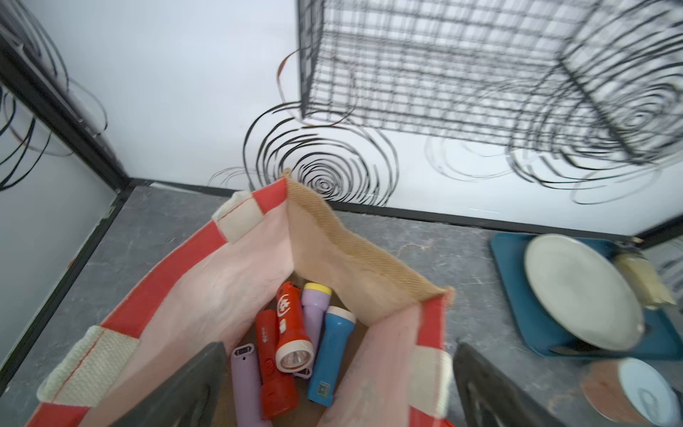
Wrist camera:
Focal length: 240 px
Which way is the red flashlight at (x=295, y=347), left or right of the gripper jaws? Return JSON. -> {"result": "left"}
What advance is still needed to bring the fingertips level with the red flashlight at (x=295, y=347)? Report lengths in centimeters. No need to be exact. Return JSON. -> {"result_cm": 13}
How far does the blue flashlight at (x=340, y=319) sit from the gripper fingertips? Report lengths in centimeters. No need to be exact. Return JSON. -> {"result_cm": 27}
